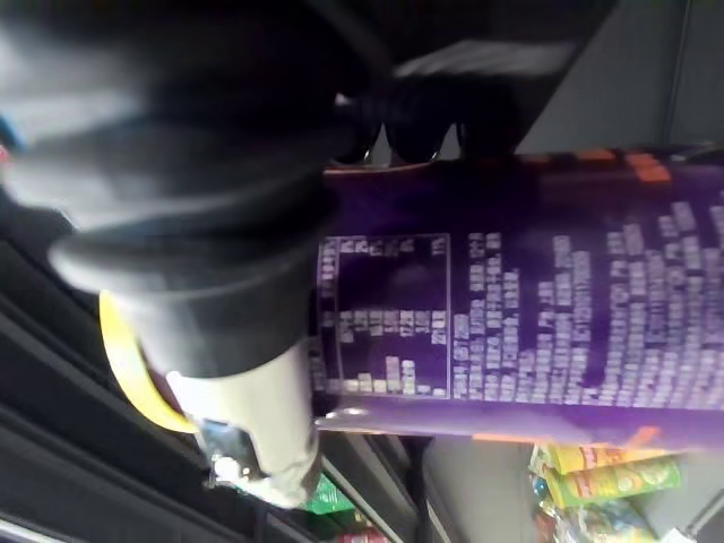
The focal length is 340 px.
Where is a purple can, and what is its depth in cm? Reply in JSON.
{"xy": [528, 299], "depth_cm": 7.1}
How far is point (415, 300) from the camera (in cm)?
7.5
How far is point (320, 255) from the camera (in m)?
0.080
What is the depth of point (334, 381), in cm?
8.4
